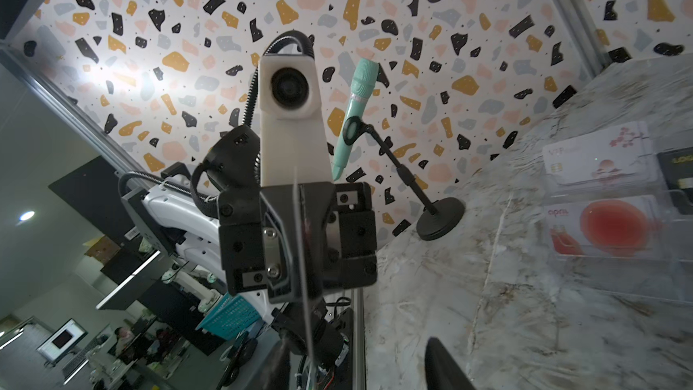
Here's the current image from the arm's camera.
the card seen at (611, 227) from gripper fingertips - 12 inches.
